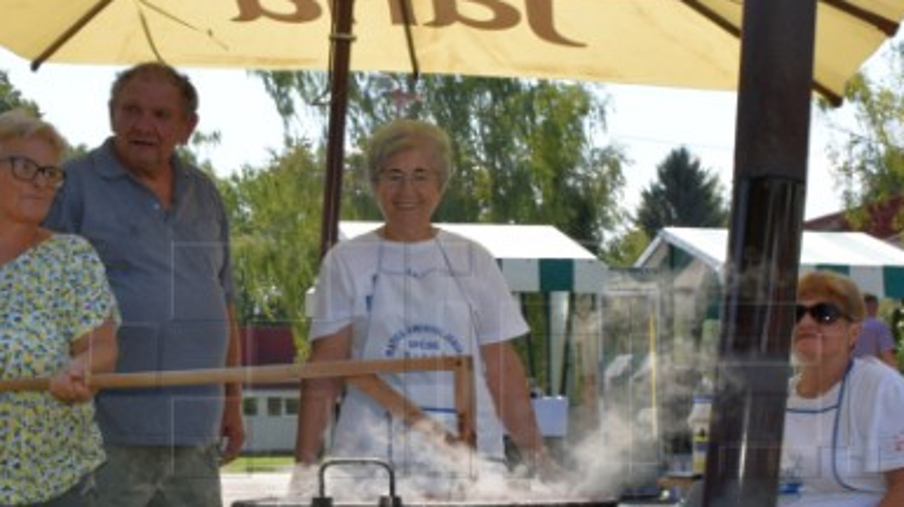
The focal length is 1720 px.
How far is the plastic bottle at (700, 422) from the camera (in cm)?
388.8
